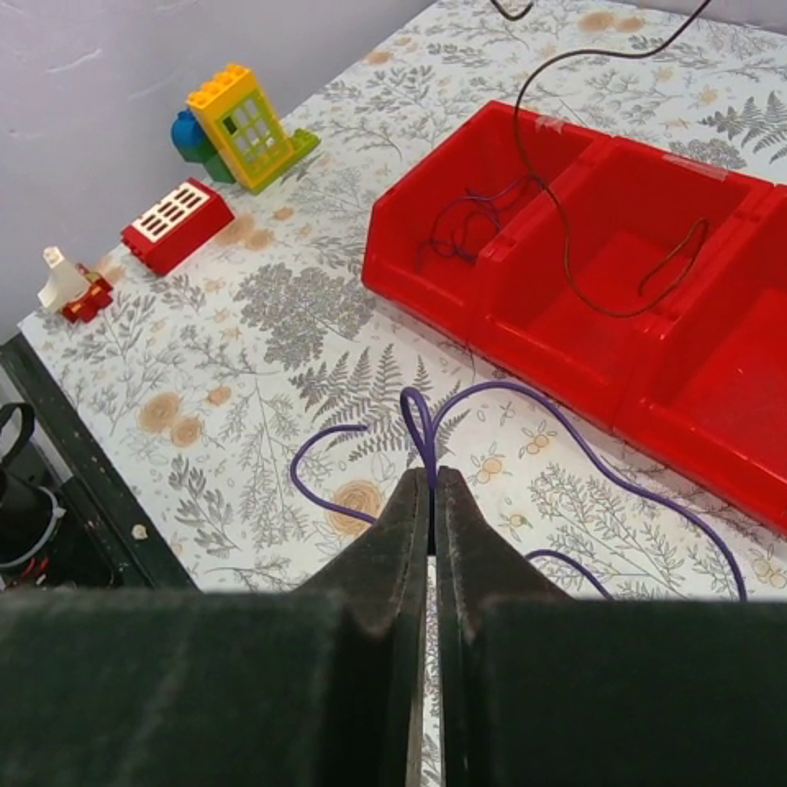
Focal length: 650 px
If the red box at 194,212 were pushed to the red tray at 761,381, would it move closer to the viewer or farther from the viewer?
Closer
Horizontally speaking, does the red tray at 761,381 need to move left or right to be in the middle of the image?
Left
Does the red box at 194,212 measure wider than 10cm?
Nope
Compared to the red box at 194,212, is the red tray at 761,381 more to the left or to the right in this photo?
Right
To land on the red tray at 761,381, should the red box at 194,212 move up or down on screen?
Down
